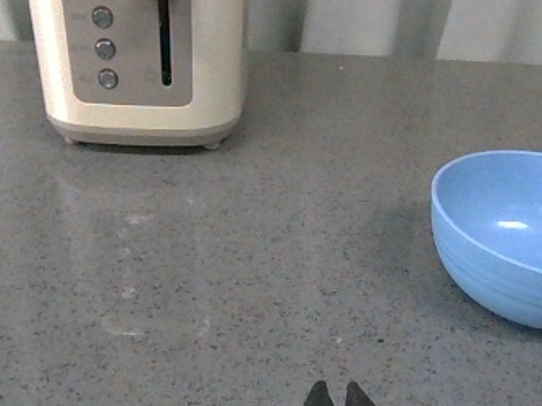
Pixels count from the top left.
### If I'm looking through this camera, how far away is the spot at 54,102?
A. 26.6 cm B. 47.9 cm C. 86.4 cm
B

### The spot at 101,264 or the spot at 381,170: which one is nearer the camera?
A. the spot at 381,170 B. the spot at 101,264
B

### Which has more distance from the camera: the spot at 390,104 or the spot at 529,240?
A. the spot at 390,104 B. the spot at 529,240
A

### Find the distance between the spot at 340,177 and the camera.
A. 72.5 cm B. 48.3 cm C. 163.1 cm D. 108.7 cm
B

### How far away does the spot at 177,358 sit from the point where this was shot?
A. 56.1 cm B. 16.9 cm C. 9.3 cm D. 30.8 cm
D

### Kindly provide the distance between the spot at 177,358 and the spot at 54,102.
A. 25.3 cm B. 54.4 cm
A

